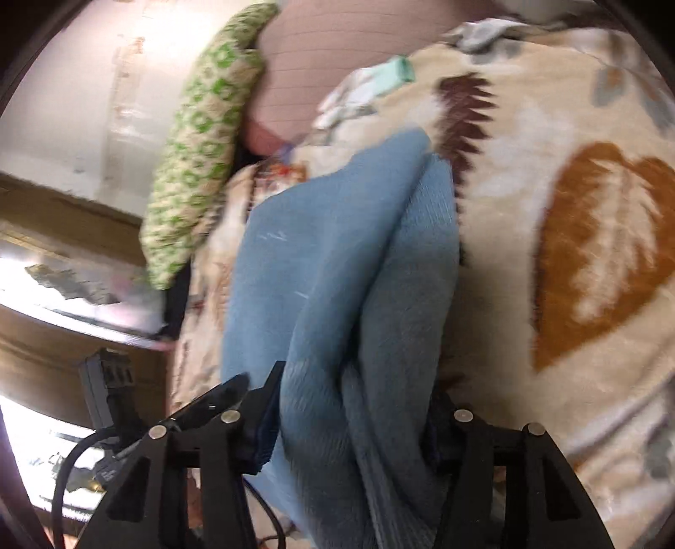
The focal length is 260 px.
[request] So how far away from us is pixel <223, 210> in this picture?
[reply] 0.507 metres
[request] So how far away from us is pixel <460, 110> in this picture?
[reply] 0.173 metres
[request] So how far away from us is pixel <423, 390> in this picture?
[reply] 0.085 metres
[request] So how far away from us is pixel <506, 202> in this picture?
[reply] 0.138 metres
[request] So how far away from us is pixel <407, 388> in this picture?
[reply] 0.083 metres
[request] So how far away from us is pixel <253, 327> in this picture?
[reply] 0.195 metres
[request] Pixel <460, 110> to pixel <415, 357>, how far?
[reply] 0.225 metres
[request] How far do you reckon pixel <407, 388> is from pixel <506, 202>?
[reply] 0.139 metres
